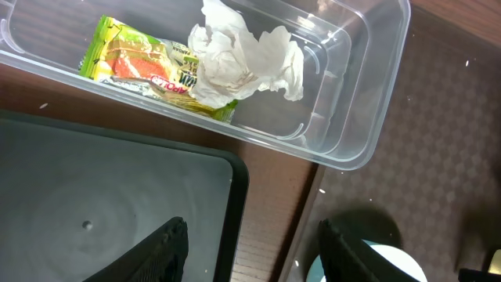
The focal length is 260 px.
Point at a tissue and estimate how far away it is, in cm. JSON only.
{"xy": [247, 65], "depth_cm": 19.4}
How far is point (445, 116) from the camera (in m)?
0.295
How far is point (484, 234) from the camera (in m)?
0.305
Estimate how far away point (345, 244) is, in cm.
7.2
